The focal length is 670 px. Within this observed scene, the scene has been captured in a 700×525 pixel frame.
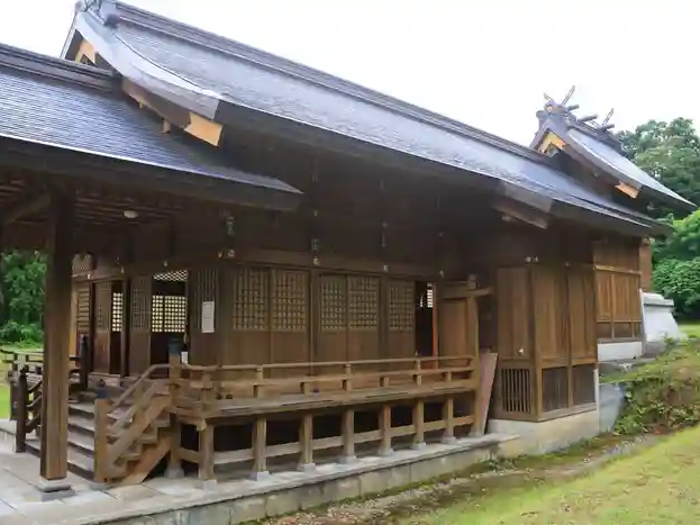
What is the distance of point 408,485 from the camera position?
929 centimetres

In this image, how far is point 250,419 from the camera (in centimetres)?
817

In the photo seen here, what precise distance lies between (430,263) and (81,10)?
709cm

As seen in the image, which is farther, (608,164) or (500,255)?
(608,164)

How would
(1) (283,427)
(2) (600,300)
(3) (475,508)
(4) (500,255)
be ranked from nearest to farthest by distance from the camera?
(3) (475,508) → (1) (283,427) → (4) (500,255) → (2) (600,300)

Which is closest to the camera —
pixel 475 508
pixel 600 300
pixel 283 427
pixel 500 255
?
pixel 475 508

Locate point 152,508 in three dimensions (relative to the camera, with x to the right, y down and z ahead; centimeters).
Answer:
(-202, 251, 677)

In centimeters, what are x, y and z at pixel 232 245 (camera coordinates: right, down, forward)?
(-152, -22, 860)

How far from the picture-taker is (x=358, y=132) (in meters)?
10.4

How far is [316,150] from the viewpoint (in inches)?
339

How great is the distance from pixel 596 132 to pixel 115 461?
58.1ft

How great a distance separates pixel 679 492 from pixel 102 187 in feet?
21.1

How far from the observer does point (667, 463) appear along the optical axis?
7.97m

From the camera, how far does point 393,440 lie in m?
10.5

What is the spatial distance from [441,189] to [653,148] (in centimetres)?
3504

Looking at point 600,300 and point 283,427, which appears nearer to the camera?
point 283,427

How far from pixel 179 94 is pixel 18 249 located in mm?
5452

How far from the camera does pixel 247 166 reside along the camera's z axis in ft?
28.9

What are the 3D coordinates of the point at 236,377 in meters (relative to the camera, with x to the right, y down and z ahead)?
(-1.49, 1.50, 8.72)

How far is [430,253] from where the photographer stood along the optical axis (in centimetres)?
1154

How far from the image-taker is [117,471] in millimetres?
7672

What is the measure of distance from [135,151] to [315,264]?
3.28 metres

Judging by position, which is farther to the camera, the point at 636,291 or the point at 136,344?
the point at 636,291
